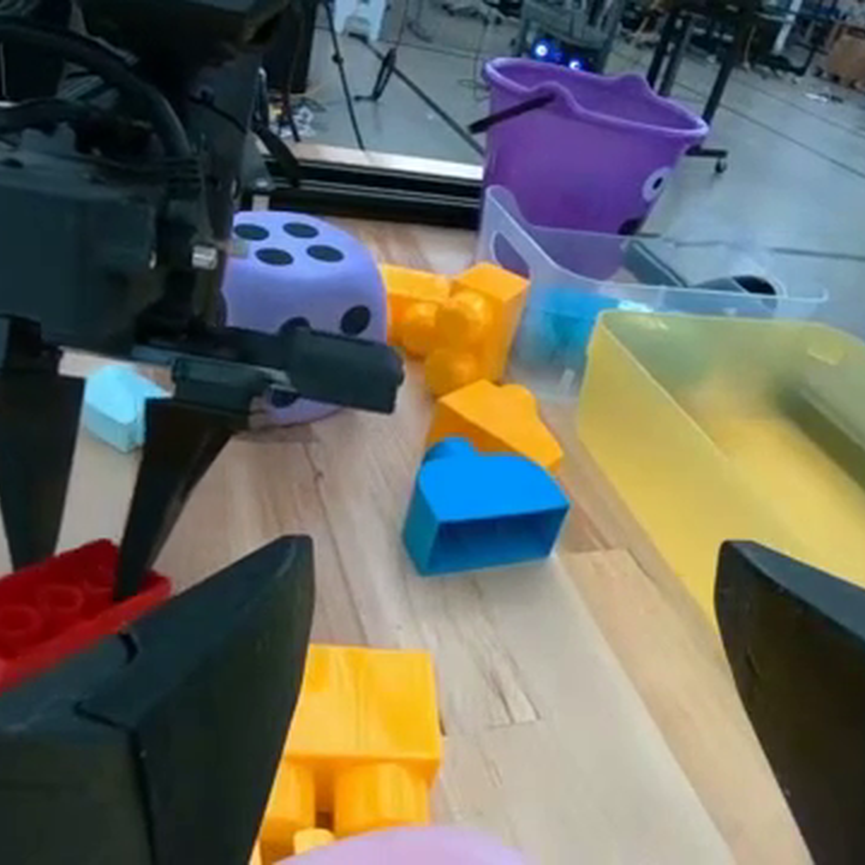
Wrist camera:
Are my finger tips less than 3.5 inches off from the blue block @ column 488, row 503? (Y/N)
N
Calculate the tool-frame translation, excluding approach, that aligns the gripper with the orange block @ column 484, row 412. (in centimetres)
right 0.7 centimetres, then down 6.6 centimetres
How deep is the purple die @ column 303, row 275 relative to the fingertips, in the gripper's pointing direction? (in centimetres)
24.7 centimetres
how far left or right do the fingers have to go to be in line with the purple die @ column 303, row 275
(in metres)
left 0.073 metres
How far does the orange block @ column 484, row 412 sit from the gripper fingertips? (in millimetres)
269 millimetres
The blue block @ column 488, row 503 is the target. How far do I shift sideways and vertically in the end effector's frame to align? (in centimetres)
right 0.6 centimetres, then down 8.2 centimetres
